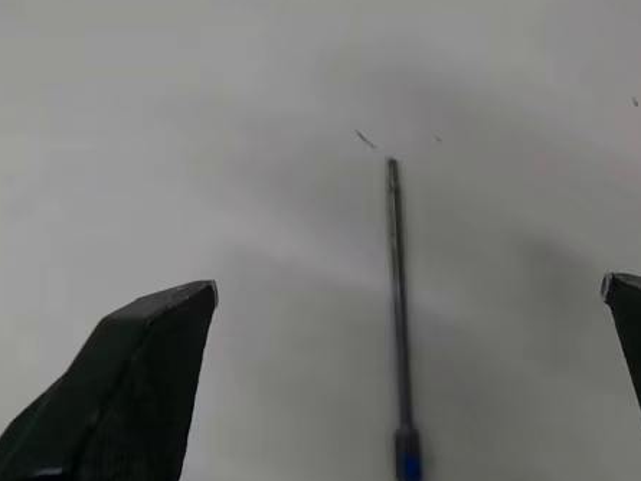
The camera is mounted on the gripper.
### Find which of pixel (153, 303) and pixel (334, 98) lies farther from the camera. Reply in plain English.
Pixel (334, 98).

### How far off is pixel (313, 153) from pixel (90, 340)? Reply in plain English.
9.6 cm

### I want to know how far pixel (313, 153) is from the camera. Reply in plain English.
15.7 cm or so.

